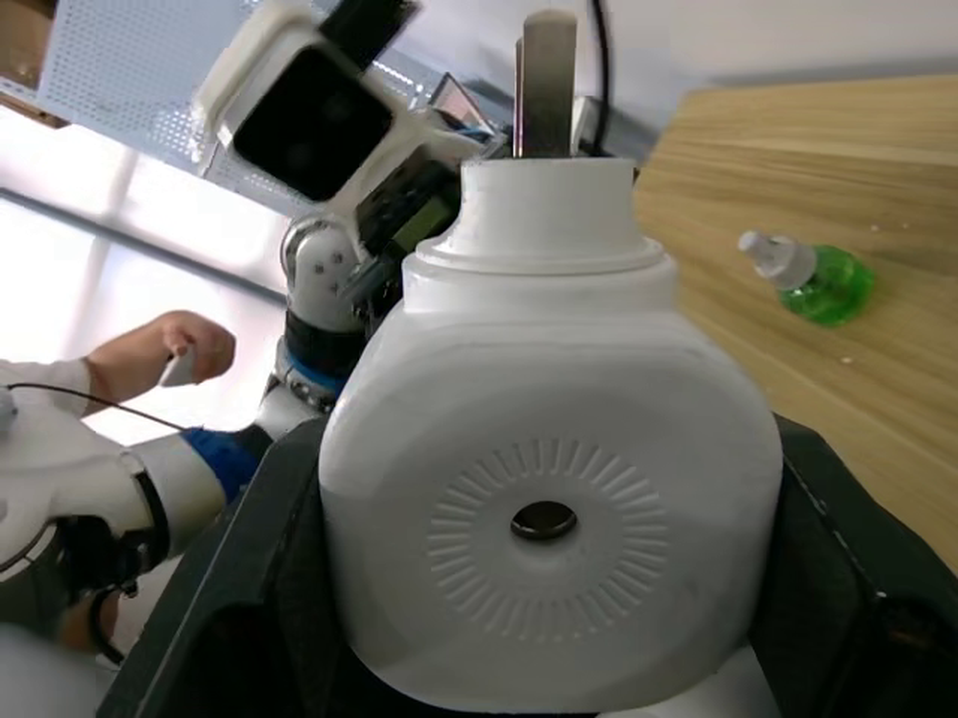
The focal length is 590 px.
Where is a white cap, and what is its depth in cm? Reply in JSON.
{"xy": [786, 262], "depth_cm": 32.3}
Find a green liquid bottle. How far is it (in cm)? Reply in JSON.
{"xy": [824, 284], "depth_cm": 33.2}
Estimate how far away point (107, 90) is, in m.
1.094
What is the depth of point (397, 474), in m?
0.066
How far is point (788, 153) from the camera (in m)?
0.436
